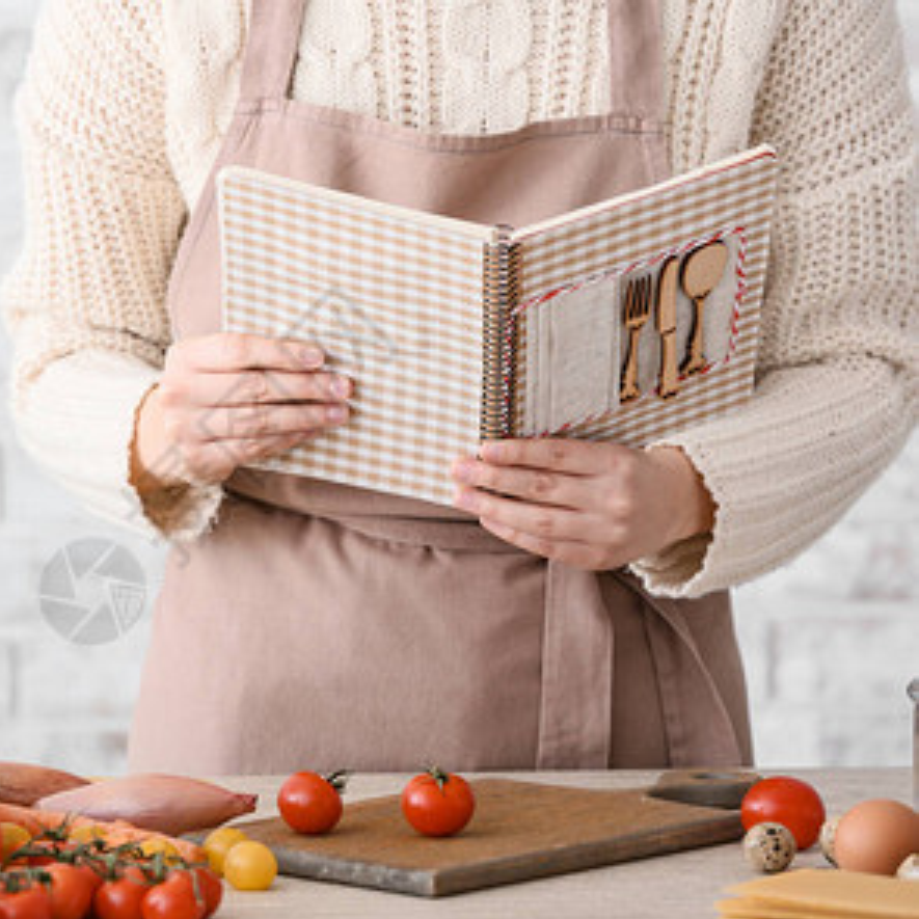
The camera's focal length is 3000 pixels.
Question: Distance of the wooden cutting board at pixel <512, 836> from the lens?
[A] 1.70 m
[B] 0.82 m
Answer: A

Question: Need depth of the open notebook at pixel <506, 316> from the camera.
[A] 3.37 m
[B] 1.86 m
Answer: B

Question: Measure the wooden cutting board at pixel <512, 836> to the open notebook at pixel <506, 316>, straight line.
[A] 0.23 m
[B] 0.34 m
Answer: B

